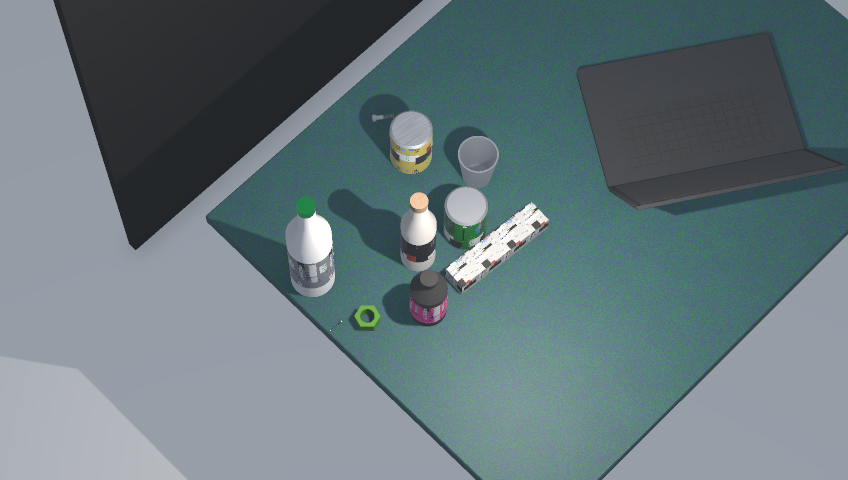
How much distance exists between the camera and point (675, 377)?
11.405 ft

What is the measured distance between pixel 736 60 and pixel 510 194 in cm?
48.7

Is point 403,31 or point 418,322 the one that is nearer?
point 418,322

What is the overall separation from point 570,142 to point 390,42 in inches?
34.42

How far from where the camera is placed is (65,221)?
424.4 cm

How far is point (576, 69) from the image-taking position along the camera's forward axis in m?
3.703

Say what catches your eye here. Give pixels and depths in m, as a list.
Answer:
- can [411, 142]: 3.521 m
- bottle [418, 234]: 3.410 m

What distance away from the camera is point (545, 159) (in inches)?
143.02

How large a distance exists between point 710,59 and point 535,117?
336 millimetres

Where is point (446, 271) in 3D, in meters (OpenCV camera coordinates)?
(0.038, 0.054, 3.515)

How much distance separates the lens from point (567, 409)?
3.452 m

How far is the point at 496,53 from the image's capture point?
12.186 feet

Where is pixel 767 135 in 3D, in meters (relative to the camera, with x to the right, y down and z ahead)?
(0.608, -0.185, 3.641)

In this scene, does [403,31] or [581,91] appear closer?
[581,91]

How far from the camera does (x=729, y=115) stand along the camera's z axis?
143.94 inches

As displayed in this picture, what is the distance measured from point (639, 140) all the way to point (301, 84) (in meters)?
0.911

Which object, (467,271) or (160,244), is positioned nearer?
(467,271)

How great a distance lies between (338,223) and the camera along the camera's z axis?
3580 mm
